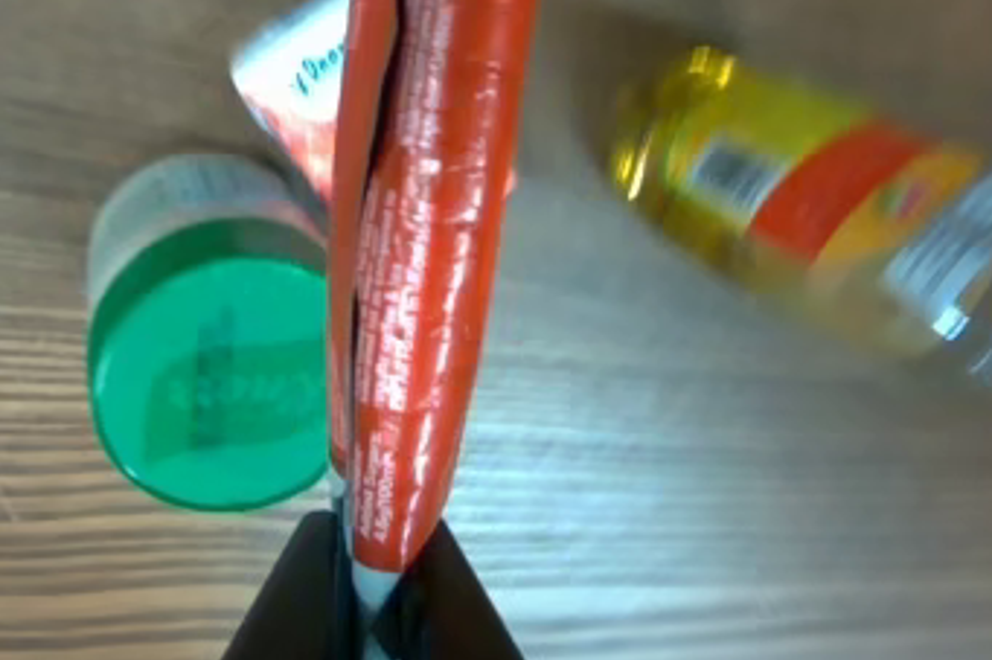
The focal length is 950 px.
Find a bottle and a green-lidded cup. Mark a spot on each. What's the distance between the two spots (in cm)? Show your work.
Bottle: pixel (897, 236), depth ≈ 22.1 cm
Green-lidded cup: pixel (205, 254), depth ≈ 20.8 cm
Difference in the image plane ≈ 16.0 cm
Depth difference = 22.1 - 20.8 = 1.3 cm
Total distance = √(difference in the image plane² + depth difference²) = √(16.0² + 1.3²) = 16.1 cm
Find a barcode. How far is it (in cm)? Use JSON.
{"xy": [737, 172], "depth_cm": 26.8}
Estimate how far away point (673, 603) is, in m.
0.399
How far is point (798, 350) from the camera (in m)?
0.368
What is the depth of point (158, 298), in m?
0.202
